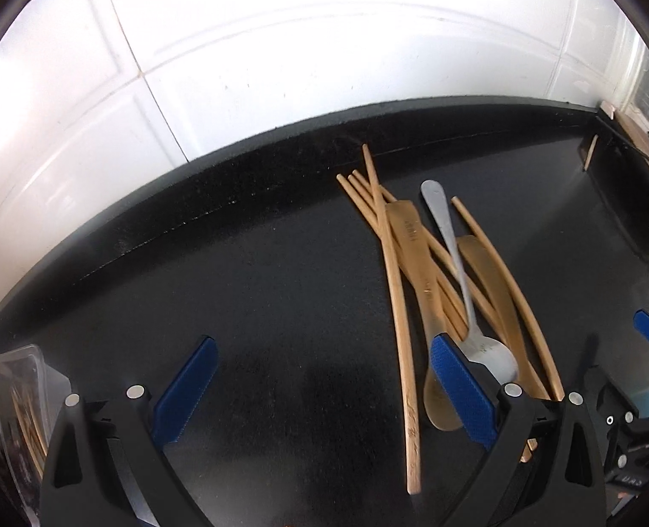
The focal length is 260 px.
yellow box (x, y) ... No yellow box in view.
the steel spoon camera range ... 4.3 inches.
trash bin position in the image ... Not in this picture.
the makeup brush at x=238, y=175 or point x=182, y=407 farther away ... Makeup brush not visible.
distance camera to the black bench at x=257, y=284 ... 6.4 inches.
